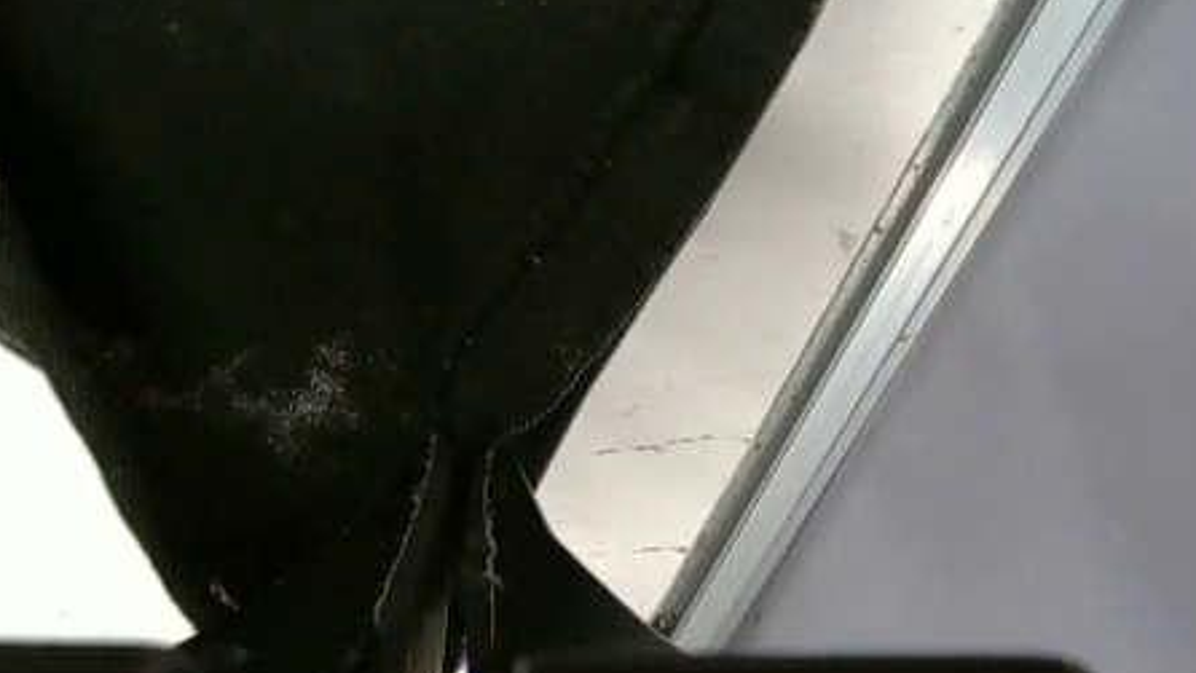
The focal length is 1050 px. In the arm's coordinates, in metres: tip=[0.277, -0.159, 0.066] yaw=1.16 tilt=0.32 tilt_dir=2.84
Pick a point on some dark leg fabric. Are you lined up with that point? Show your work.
Dark leg fabric: pixel (363, 20)
Going straight down, the gripper lands at: (475, 333)
Offset right in the image ≈ -0.018 m
Offset up in the image ≈ 0.049 m
Image right, in the arm's axes = (cos(yaw), sin(yaw)) = (cos(1.16), sin(1.16)) = (0.399, 0.917)
Image up, in the arm's axes = (-sin(yaw), cos(yaw)) = (-0.917, 0.399)
Move = offset right × image right + offset up × image up = -0.018 × (0.399, 0.917) + 0.049 × (-0.917, 0.399) = (-0.052, 0.003) m
Target = tip + move = (0.277, -0.159) + (-0.052, 0.003) = (0.225, -0.156) m
Length of the move = √((-0.052)² + 0.003²) = 0.052 m
Lined up (within 0.02 m)? 0.052 ≥ 0.02, so no
